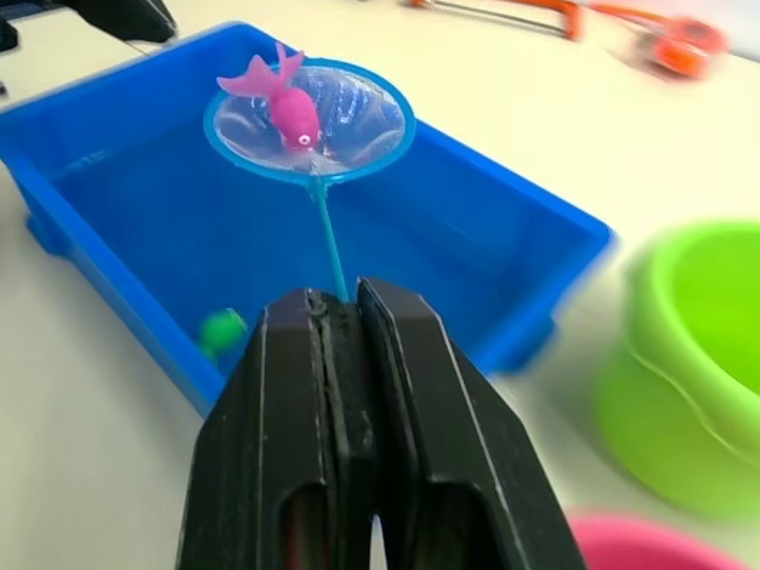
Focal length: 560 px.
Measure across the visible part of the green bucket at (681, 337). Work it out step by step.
Actual size ≈ 12.1 cm
Edges: (681, 231), (681, 506)
Size in the image = 506 - 231 = 275 px
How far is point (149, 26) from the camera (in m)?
0.227
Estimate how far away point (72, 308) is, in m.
0.326
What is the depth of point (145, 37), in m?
0.232
